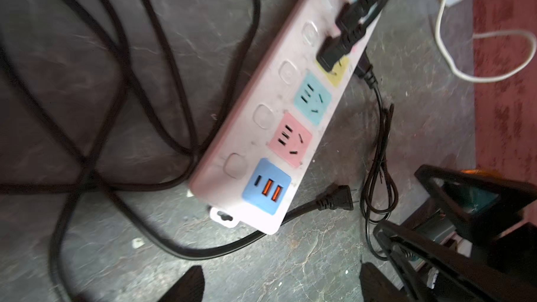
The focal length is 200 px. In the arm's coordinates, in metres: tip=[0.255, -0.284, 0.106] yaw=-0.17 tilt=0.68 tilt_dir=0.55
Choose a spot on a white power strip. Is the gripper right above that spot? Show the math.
White power strip: pixel (249, 173)
Where the gripper would land: (228, 220)
Gap right in the picture: about 0.009 m
Gap up in the picture: about 0.040 m
Picture right, in the arm's axes = (cos(yaw), sin(yaw)) = (cos(-0.17), sin(-0.17)) = (0.986, -0.169)
Picture up, in the arm's axes = (-sin(yaw), cos(yaw)) = (0.169, 0.986)
Move = gap right * picture right + gap up * picture up = 0.009 * (0.986, -0.169) + 0.040 * (0.169, 0.986) = (0.016, 0.038) m
New position = tip + move = (0.255, -0.284) + (0.016, 0.038) = (0.271, -0.246) m
Length of the move = sqrt(0.016^2 + 0.038^2) = 0.041 m
Lined up (within 0.02 m)? 0.041 >= 0.02, so no
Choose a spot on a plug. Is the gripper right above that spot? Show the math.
Plug: pixel (337, 200)
Where the gripper would land: (228, 220)
Gap right in the picture: about 0.121 m
Gap up in the picture: about 0.005 m
Picture right, in the arm's axes = (cos(yaw), sin(yaw)) = (cos(-0.17), sin(-0.17)) = (0.986, -0.169)
Picture up, in the arm's axes = (-sin(yaw), cos(yaw)) = (0.169, 0.986)
Move = gap right * picture right + gap up * picture up = 0.121 * (0.986, -0.169) + 0.005 * (0.169, 0.986) = (0.120, -0.016) m
New position = tip + move = (0.255, -0.284) + (0.120, -0.016) = (0.375, -0.300) m
Length of the move = sqrt(0.120^2 + (-0.016)^2) = 0.121 m
Lined up (within 0.02 m)? 0.121 >= 0.02, so no
